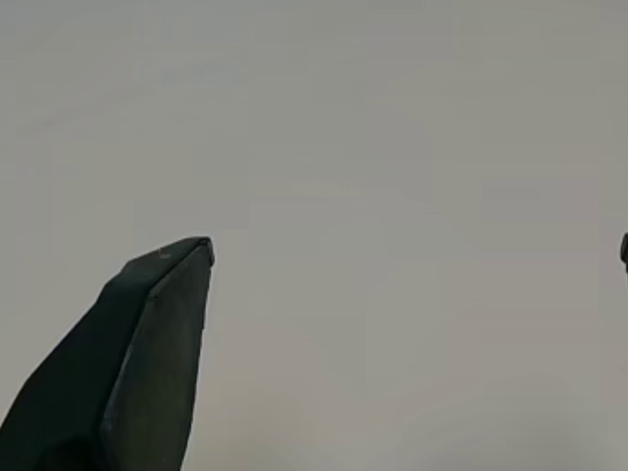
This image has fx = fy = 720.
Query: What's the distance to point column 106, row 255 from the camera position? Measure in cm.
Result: 28.2
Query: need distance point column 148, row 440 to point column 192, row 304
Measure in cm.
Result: 2.6
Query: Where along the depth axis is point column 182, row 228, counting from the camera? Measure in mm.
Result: 292
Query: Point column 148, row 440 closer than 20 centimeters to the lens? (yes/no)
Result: Yes.
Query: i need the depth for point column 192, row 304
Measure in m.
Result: 0.113
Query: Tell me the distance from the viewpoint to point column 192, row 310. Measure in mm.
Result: 113
